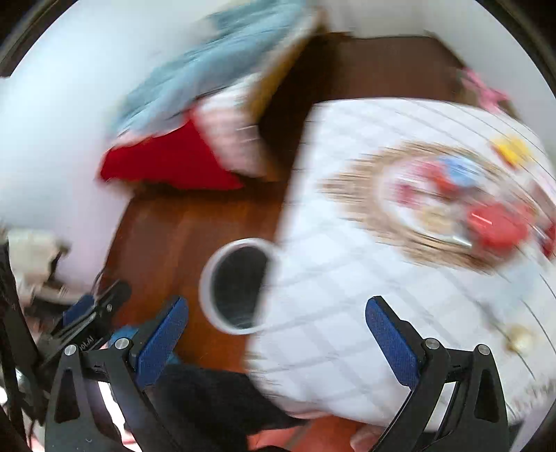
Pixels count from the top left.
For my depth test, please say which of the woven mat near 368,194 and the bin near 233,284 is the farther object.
The bin
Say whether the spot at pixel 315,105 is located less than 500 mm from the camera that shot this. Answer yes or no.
No
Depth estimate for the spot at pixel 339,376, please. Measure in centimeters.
Around 21.3 cm
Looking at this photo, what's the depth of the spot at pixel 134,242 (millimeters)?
Around 1392 mm
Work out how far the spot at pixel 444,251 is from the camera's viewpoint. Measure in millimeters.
Around 212 mm
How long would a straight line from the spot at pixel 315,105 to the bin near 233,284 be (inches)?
Around 43.8 in
